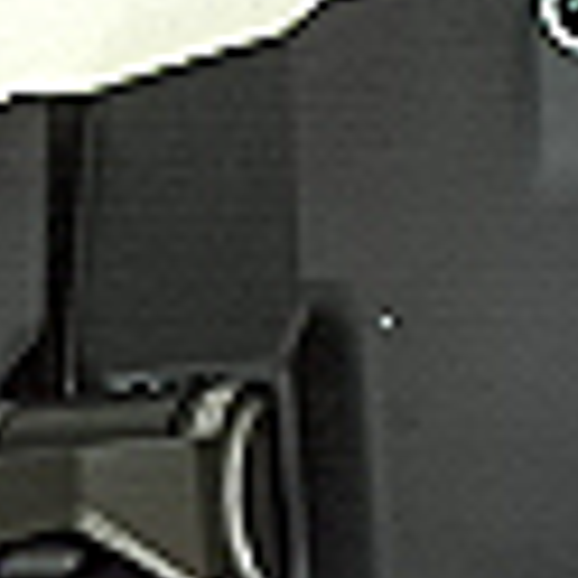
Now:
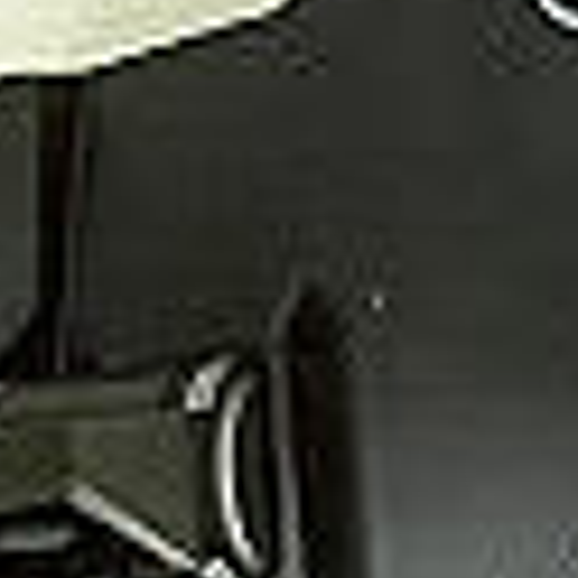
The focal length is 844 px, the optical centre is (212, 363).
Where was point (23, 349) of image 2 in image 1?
[32, 366]
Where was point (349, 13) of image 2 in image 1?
[359, 34]
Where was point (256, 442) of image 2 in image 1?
[265, 470]
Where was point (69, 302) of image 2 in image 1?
[77, 322]
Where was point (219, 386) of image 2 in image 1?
[228, 407]
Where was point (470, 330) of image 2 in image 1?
[480, 356]
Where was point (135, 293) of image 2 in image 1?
[143, 313]
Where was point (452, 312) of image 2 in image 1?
[461, 337]
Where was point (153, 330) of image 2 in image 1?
[161, 351]
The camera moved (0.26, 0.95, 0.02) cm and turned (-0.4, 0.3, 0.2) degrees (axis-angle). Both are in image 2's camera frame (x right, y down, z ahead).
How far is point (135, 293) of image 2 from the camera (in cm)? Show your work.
Same point in image 1: (143, 313)
Lens distortion: small
Corrected for the turn = (143, 313) rotated by (0.4, -0.3, -0.2) degrees = (138, 307)
Parallax in y = 307 - 293 = 14 px
Pixels from centre = 307 - 363 = -56 px
Depth = (focal length * move down - pixels from centre * move ahead) / parallax = (844 * 0.95 - (-56) * 0.02) / 14 = (801.8 - (-1.12)) / 14 = 802.92 / 14 = 57.4 cm
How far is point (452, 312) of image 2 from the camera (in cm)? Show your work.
Same point in image 1: (461, 337)
Lens distortion: small
Corrected for the turn = (461, 337) rotated by (0.4, -0.3, -0.2) degrees = (456, 330)
Parallax in y = 330 - 312 = 18 px
Pixels from centre = 330 - 363 = -33 px
Depth = (focal length * move down - pixels from centre * move ahead) / parallax = (844 * 0.95 - (-33) * 0.02) / 18 = (801.8 - (-0.66)) / 18 = 802.46 / 18 = 44.6 cm
